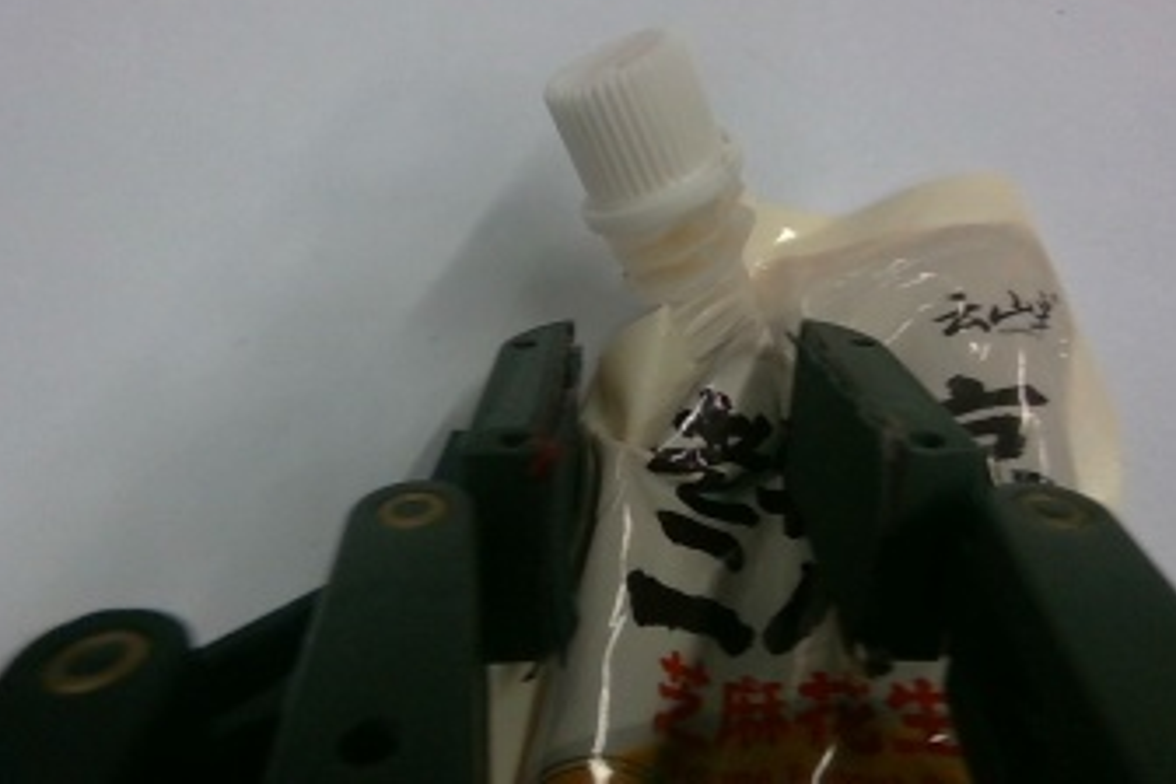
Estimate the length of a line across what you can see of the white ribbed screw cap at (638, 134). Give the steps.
Physical span ≈ 1.6 cm
Opposite edges: (577, 165), (705, 101)
Span in the image = √((705 - 577)² + (165 - 101)²) = 143 px
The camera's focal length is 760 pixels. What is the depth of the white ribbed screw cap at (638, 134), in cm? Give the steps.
Distance = focal length · physical span / span in the image = 760 · 1.6 / 143 = 8.5 cm
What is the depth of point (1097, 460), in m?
0.09
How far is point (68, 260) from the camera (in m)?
0.12
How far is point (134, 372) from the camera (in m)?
0.12
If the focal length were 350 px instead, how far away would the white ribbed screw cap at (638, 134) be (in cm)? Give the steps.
Distance = focal length · physical span / span in the image = 350 · 1.6 / 143 = 3.9 cm
